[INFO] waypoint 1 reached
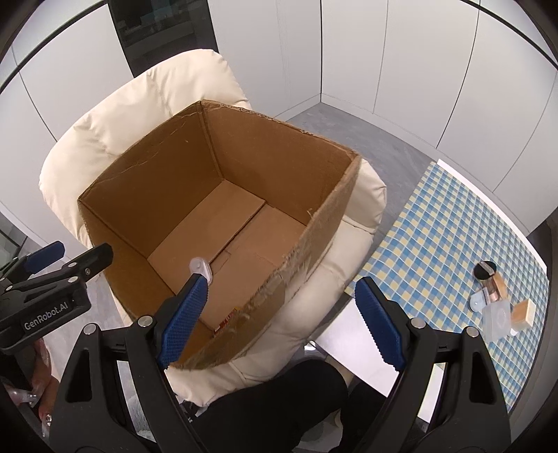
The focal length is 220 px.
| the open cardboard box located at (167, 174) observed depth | 0.352 meters. |
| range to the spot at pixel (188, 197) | 0.426 meters. |
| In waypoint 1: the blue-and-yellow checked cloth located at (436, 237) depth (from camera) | 0.336 meters. |
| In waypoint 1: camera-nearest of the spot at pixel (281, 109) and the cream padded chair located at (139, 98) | The cream padded chair located at (139, 98). |
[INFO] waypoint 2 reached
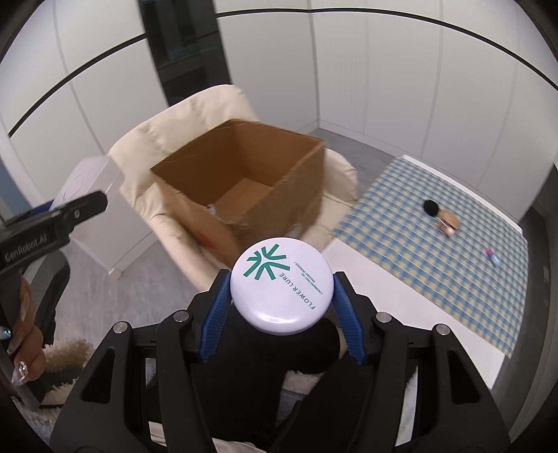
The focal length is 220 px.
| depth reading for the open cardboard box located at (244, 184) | 0.667 meters. |
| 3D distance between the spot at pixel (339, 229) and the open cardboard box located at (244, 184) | 0.336 meters. |
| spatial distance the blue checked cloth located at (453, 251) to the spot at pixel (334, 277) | 0.478 meters. |
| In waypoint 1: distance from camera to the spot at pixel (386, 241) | 0.350 meters. |
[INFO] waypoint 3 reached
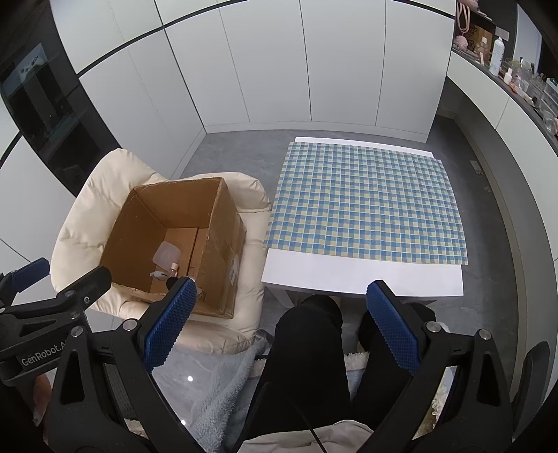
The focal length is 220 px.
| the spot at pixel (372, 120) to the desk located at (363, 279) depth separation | 0.828 meters. |
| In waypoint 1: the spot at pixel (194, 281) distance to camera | 0.099 meters. |
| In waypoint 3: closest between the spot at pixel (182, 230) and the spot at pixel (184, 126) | The spot at pixel (182, 230). |
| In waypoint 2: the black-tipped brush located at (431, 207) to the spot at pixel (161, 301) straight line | 1.136 meters. |
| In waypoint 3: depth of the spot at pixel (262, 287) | 0.565 meters. |
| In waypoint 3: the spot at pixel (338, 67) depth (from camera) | 1.015 meters. |
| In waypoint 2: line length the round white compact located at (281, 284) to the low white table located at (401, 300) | 0.362 meters. |
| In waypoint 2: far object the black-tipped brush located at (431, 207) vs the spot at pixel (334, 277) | The black-tipped brush located at (431, 207). |
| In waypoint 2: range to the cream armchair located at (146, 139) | 0.493 meters. |
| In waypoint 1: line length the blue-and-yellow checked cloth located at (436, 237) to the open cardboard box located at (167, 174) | 0.524 meters. |
